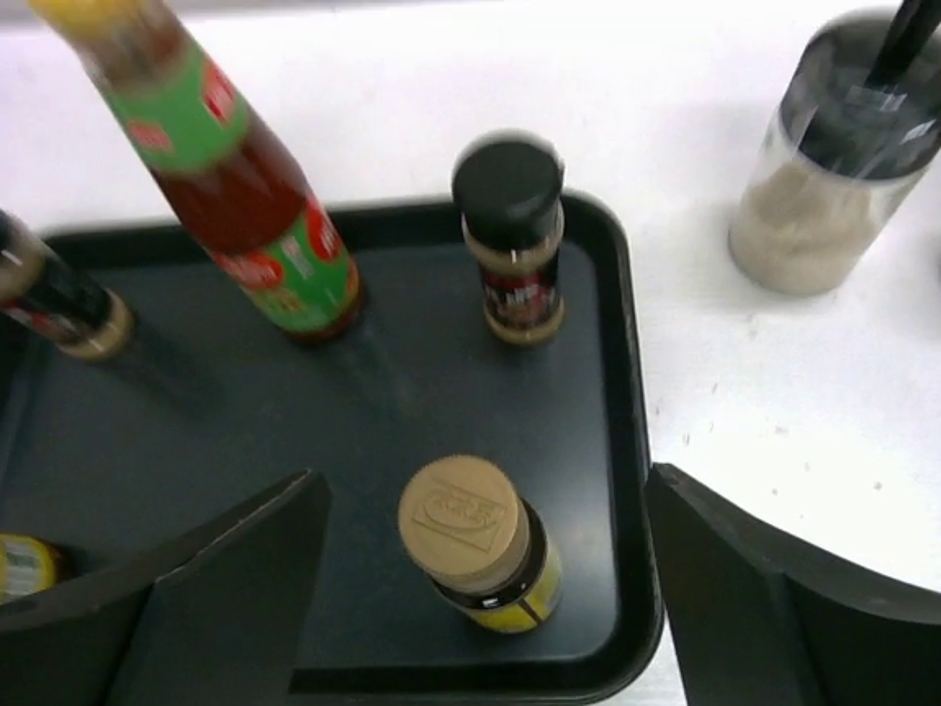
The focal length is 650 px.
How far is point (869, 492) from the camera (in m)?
0.286
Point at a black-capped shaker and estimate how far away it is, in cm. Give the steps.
Position in the image: (840, 164)
Edges: (785, 94), (915, 185)
Size in pixels = √((915 − 785)² + (185 − 94)²) = 159 px
Real size ≈ 6.1 cm
Distance = focal length × real size ÷ size in pixels = 650 × 6.1 ÷ 159 = 24.9 cm
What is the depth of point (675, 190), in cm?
35.3
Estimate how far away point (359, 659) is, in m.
0.279
